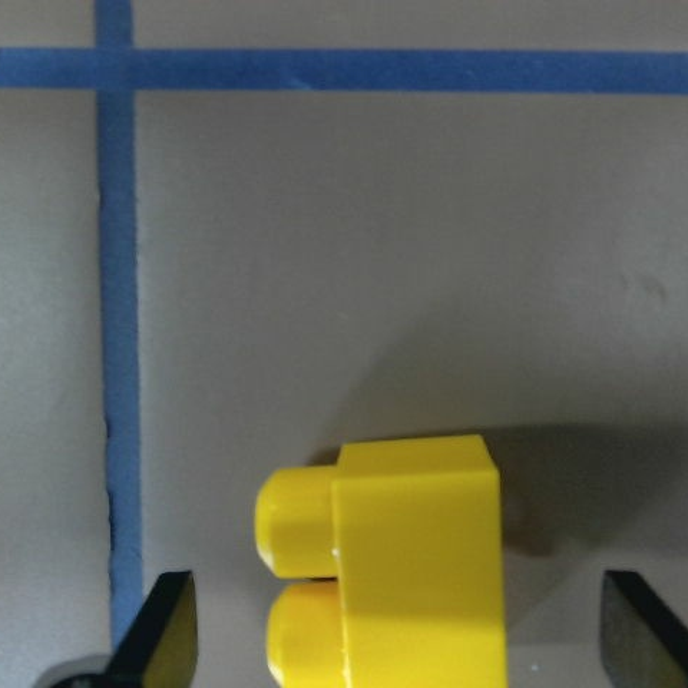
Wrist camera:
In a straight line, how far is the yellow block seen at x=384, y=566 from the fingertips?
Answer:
Roughly 1.4 cm
